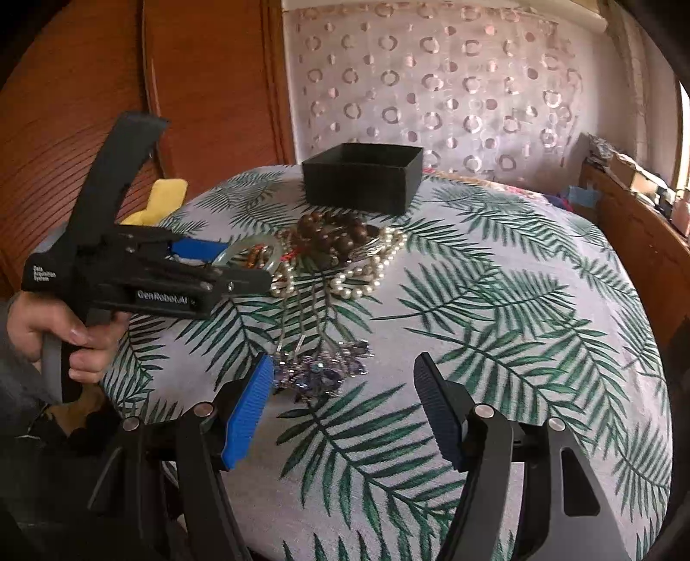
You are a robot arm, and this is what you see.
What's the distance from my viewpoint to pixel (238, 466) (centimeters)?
10.6 centimeters
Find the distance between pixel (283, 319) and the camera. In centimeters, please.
18.2 centimeters
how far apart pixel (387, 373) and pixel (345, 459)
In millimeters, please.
54 millimeters
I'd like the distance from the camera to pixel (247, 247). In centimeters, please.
24.8 centimeters
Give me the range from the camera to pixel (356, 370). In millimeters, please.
144 millimeters
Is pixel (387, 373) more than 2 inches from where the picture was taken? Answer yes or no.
yes
